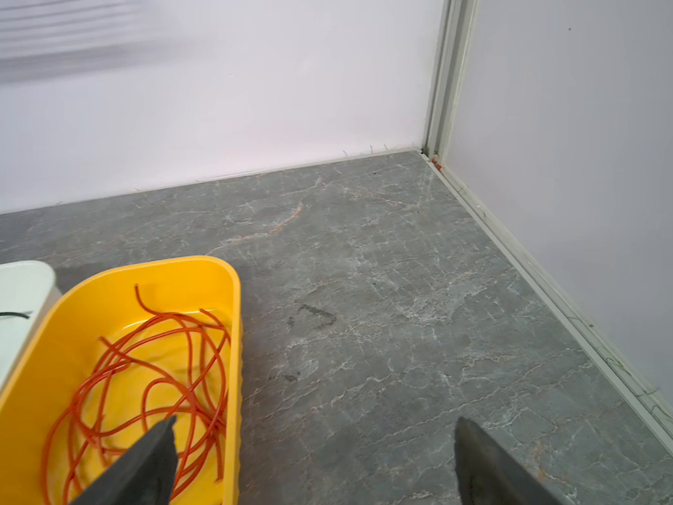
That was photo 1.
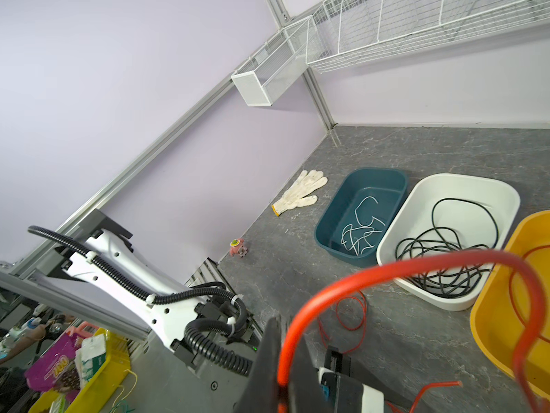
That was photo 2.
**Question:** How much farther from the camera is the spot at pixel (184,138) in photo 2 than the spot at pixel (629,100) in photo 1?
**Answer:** 41.3 centimetres.

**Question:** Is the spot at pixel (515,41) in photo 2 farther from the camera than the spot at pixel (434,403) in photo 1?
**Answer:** Yes.

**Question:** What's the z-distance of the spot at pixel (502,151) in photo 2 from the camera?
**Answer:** 49.9 centimetres.

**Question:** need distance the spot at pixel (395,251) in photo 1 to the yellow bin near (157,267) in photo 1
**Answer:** 26.2 centimetres.

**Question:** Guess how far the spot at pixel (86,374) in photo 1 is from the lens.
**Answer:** 27.5 centimetres.

